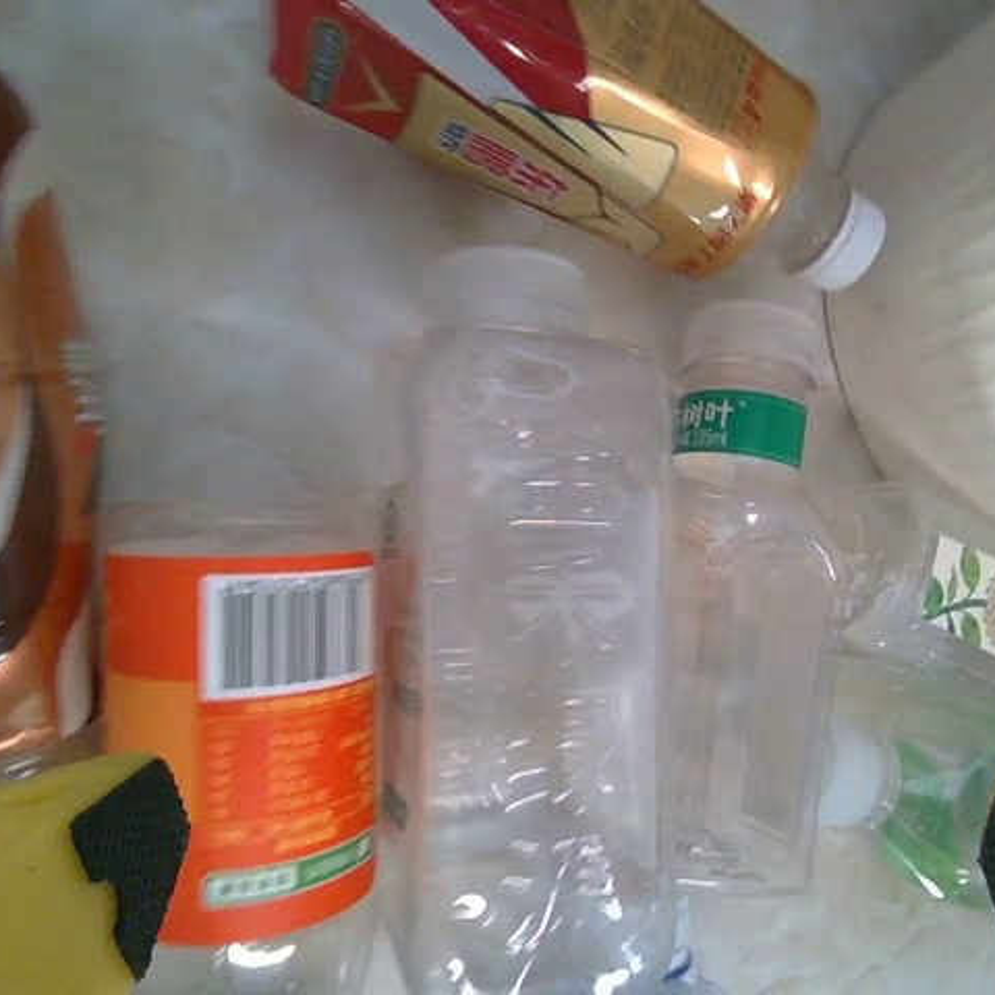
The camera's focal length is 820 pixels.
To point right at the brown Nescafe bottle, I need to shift 10.8 cm to the left and 2.3 cm up.
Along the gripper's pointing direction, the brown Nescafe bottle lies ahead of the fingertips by 7.6 cm.
